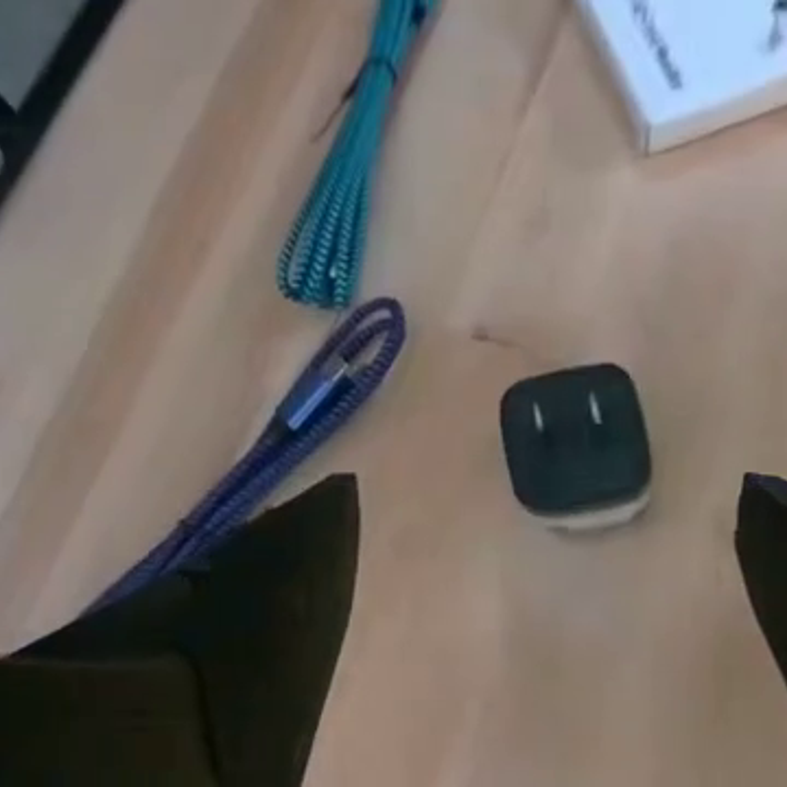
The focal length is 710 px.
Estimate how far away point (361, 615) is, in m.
0.190
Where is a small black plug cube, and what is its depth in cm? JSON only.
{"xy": [578, 444], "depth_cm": 15.9}
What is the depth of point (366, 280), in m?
0.225
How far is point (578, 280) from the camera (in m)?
0.212
